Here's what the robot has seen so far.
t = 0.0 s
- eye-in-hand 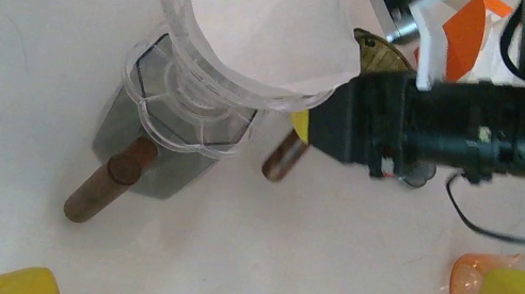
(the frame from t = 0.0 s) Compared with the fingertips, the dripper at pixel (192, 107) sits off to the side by 0.045 m to the left.
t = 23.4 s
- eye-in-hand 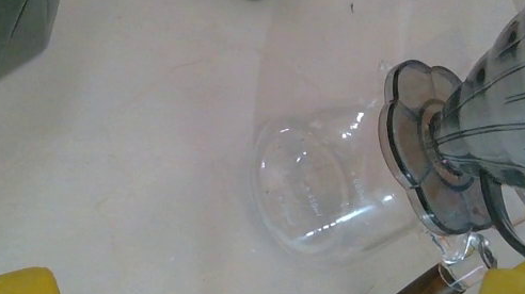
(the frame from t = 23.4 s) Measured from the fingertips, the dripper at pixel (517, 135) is 0.118 m away.
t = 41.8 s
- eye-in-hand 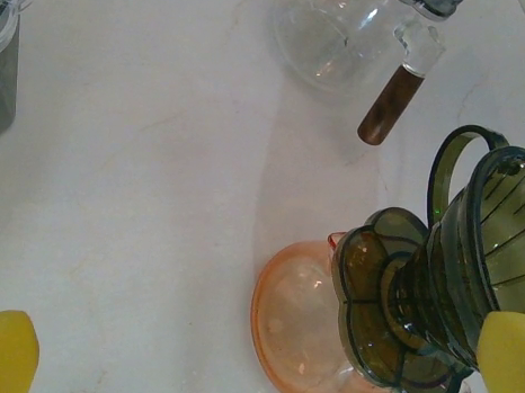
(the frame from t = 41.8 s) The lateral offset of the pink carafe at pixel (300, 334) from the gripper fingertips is 0.030 m to the right.
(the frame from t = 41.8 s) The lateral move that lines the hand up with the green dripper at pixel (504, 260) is 0.118 m to the right.
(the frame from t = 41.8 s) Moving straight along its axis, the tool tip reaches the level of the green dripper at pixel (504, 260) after 0.100 m.
